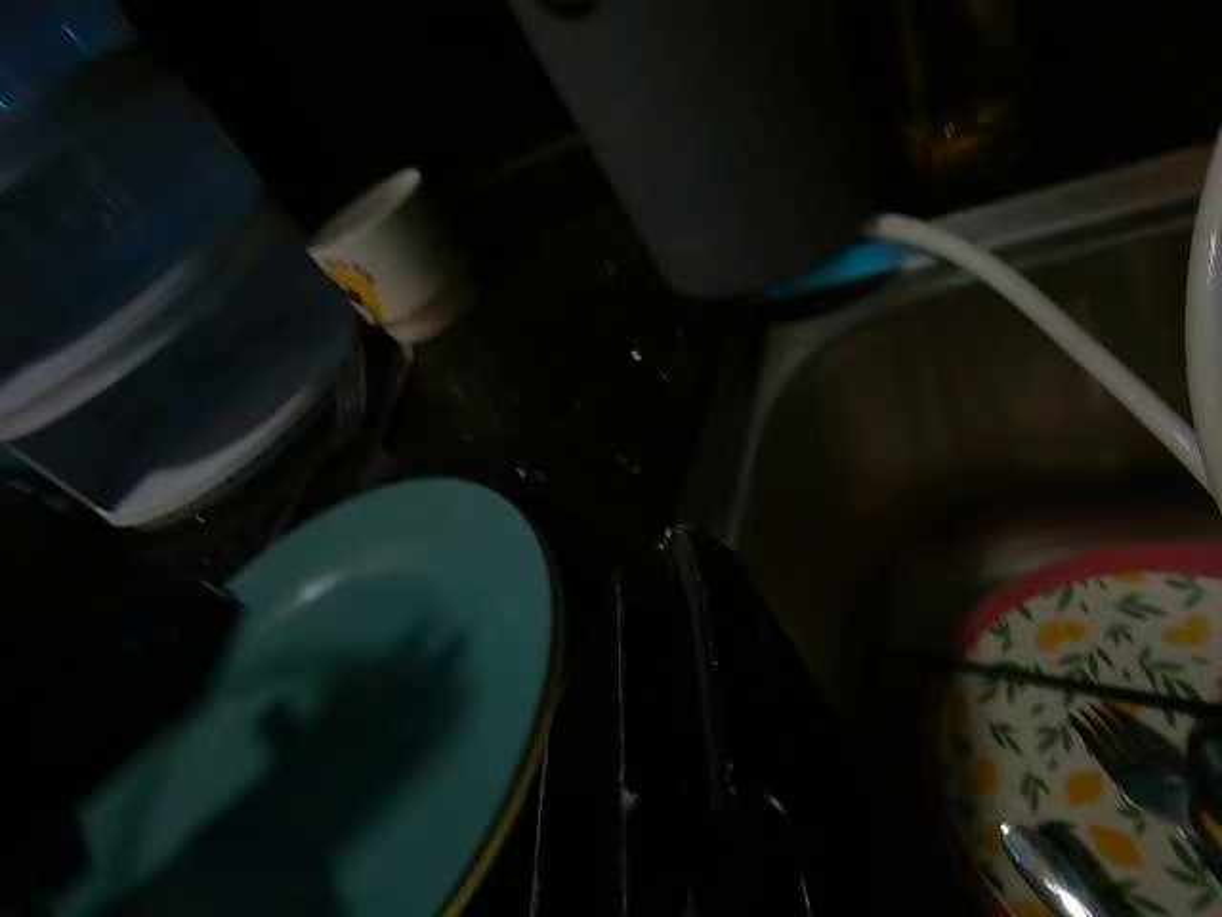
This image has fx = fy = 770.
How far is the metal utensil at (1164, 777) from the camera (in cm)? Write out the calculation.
Physical size ≈ 2.7 cm
Edge pixels: (1137, 805), (1183, 759)
Apparent size = √((1183 - 1137)² + (805 - 759)²) = 65 px
Depth = focal length × physical size / apparent size = 770 × 2.7 / 65 = 32.0 cm
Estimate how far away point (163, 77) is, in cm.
44.6
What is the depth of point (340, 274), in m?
0.469
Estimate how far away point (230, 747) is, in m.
0.283
